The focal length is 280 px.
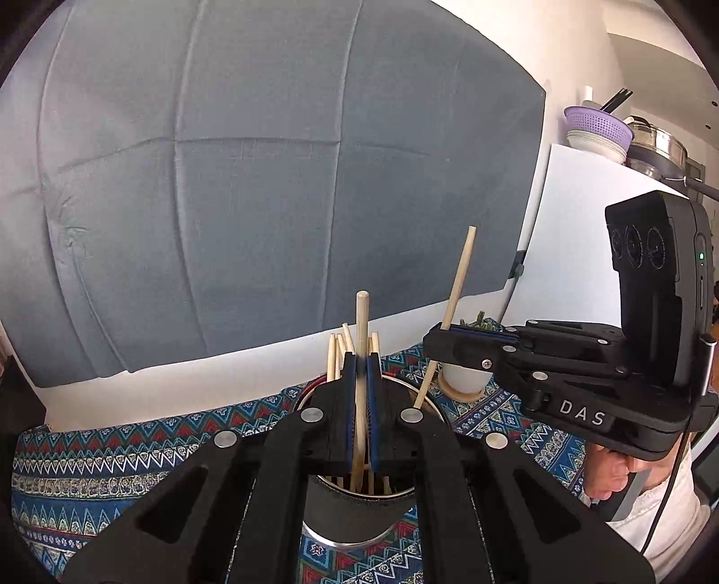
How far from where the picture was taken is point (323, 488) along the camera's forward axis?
117mm

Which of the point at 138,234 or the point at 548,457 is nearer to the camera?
the point at 138,234

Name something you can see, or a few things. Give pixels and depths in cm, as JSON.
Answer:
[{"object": "grey-blue cloth backdrop", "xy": [270, 179], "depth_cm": 30.3}, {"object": "single wooden chopstick", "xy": [361, 359], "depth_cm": 12.1}]

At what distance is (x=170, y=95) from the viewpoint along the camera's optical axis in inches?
7.44

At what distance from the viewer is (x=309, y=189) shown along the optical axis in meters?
0.335

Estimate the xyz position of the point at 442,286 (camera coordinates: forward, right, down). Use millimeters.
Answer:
(591, 187, -14)

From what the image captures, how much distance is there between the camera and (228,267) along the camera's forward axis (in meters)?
0.329

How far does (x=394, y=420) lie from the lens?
7.9 centimetres

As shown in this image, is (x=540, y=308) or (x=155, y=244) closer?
(x=155, y=244)

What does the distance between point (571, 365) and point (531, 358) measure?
0.021 metres

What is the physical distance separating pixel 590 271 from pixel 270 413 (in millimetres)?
818

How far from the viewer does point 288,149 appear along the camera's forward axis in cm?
29.5

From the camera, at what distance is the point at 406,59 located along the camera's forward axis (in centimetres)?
29.7

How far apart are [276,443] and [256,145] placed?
312 mm

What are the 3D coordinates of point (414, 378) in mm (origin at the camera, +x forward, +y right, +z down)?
(409, 89, 133)

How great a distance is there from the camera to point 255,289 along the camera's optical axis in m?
0.366

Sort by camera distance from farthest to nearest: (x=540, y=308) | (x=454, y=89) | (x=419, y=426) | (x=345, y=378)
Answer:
1. (x=540, y=308)
2. (x=454, y=89)
3. (x=345, y=378)
4. (x=419, y=426)

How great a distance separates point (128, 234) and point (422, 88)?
17.89 inches
